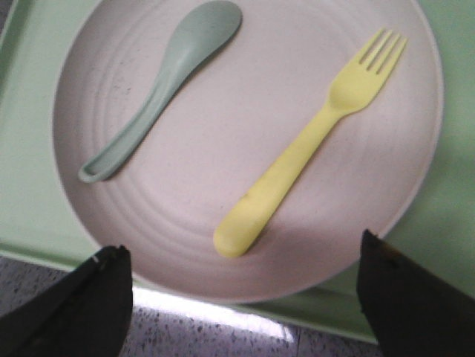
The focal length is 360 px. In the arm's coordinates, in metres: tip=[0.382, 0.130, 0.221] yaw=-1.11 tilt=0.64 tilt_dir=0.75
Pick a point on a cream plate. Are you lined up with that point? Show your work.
Cream plate: pixel (233, 118)
Where the gripper would land if it went straight down: (276, 267)
Error right in the image ≈ -0.025 m
Error up in the image ≈ 0.092 m
Image right, in the arm's axes = (cos(yaw), sin(yaw)) = (cos(-1.11), sin(-1.11)) = (0.445, -0.896)
Image up, in the arm's axes = (-sin(yaw), cos(yaw)) = (0.896, 0.445)
Move = error right × image right + error up × image up = -0.025 × (0.445, -0.896) + 0.092 × (0.896, 0.445) = (0.071, 0.063) m
Target = tip + move = (0.382, 0.130) + (0.071, 0.063) = (0.453, 0.193) m
Length of the move = √(0.071² + 0.063²) = 0.095 m
Lined up (within 0.02 m)? 0.095 ≥ 0.02, so no
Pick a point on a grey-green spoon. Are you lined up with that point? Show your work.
Grey-green spoon: pixel (205, 30)
Where the gripper would land if it went straight down: (276, 267)
Error right in the image ≈ -0.038 m
Error up in the image ≈ 0.146 m
Image right, in the arm's axes = (cos(yaw), sin(yaw)) = (cos(-1.11), sin(-1.11)) = (0.445, -0.896)
Image up, in the arm's axes = (-sin(yaw), cos(yaw)) = (0.896, 0.445)
Move = error right × image right + error up × image up = -0.038 × (0.445, -0.896) + 0.146 × (0.896, 0.445) = (0.114, 0.099) m
Target = tip + move = (0.382, 0.130) + (0.114, 0.099) = (0.496, 0.229) m
Length of the move = √(0.114² + 0.099²) = 0.151 m
Lined up (within 0.02 m)? 0.151 ≥ 0.02, so no
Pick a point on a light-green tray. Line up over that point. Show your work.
Light-green tray: pixel (40, 232)
Where the gripper would land if it went straight down: (276, 267)
Error right in the image ≈ -0.157 m
Error up in the image ≈ 0.025 m
Image right, in the arm's axes = (cos(yaw), sin(yaw)) = (cos(-1.11), sin(-1.11)) = (0.445, -0.896)
Image up, in the arm's axes = (-sin(yaw), cos(yaw)) = (0.896, 0.445)
Move = error right × image right + error up × image up = -0.157 × (0.445, -0.896) + 0.025 × (0.896, 0.445) = (-0.047, 0.152) m
Target = tip + move = (0.382, 0.130) + (-0.047, 0.152) = (0.335, 0.282) m
Length of the move = √((-0.047)² + 0.152²) = 0.159 m
Already lined up (within 0.02 m)? 0.159 ≥ 0.02, so no
